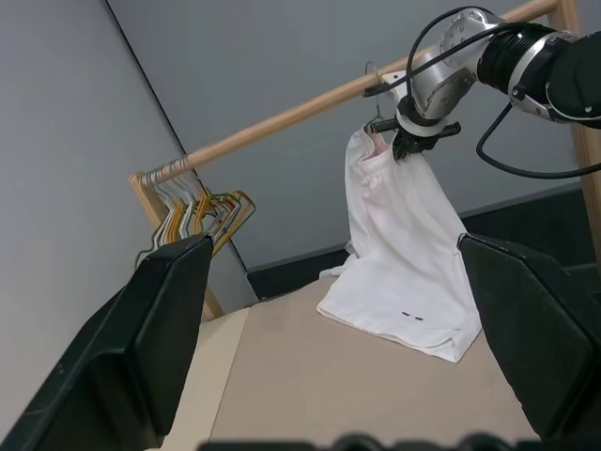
**Looking at this photo, is the surface at x=585, y=64 or the shorts farther from where the picture was taken? Reply in plain English.**
The shorts are the farther one.

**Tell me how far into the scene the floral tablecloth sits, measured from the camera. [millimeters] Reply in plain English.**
I don't see a floral tablecloth.

**How far from the camera would you say the surface at x=548, y=435 is? [millimeters] Reply in plain English.**
Its depth is about 68 millimeters.

